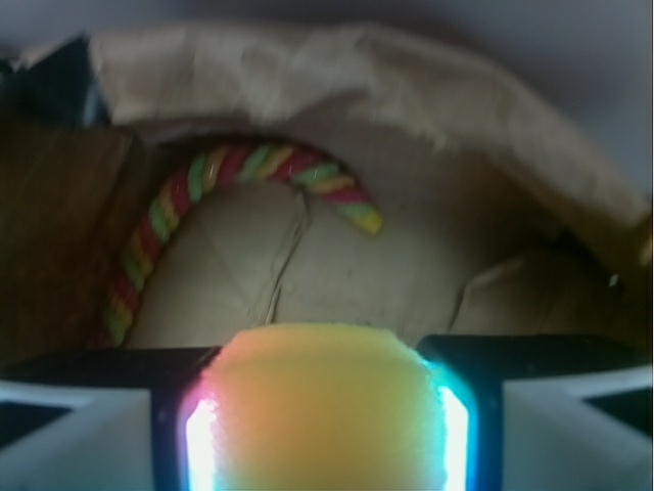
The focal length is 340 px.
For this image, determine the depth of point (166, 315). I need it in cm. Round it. Approx. 20 cm
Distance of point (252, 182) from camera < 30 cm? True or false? True
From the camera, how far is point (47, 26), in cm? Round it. Approx. 21 cm
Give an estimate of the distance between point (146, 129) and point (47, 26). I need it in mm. Approx. 145 mm
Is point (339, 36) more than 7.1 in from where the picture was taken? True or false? False
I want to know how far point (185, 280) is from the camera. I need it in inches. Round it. Approx. 8 in
